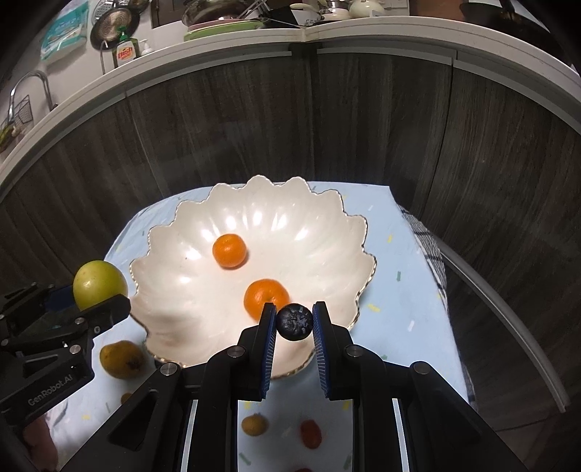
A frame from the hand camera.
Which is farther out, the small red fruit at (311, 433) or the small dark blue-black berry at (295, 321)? small red fruit
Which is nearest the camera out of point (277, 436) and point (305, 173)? point (277, 436)
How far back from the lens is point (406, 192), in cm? 39.2
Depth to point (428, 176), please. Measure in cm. 32.7
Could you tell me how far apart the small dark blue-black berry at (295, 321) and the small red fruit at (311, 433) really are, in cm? 13.1
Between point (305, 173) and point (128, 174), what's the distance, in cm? 50.6
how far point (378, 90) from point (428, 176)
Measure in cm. 18.8
